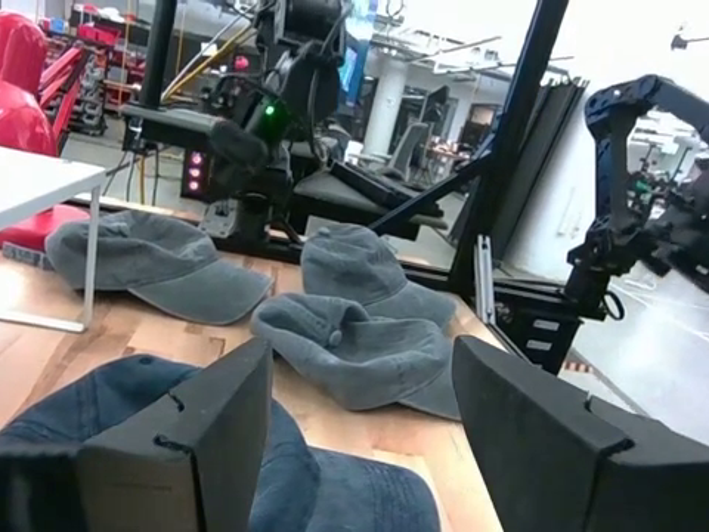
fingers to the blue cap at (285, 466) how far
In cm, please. 19.0 cm
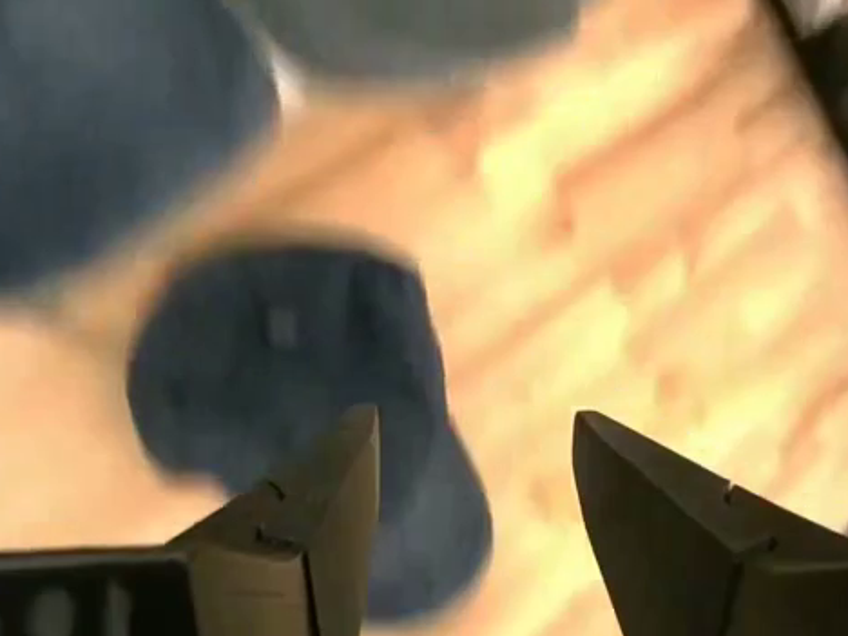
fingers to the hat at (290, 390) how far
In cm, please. 27.7 cm
